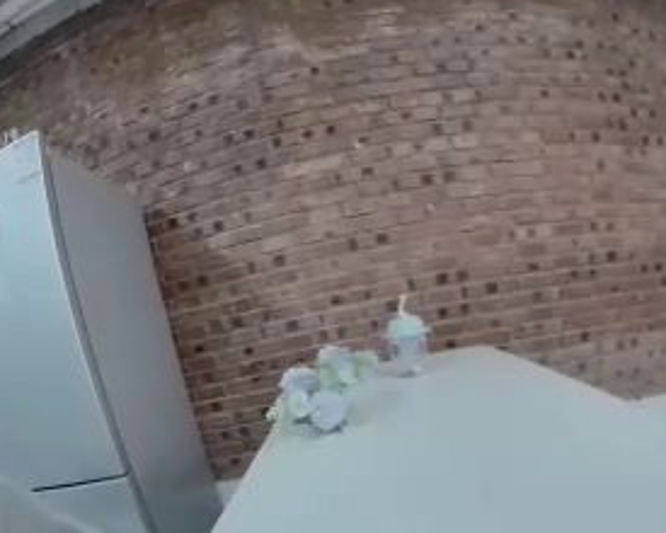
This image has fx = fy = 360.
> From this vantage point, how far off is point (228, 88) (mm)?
1391 mm.
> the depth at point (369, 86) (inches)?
54.7 in.
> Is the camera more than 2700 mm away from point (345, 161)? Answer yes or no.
No.
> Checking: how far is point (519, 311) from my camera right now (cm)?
131.5 cm.
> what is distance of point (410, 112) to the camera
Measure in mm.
1380 mm.
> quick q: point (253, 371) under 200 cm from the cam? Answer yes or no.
Yes.
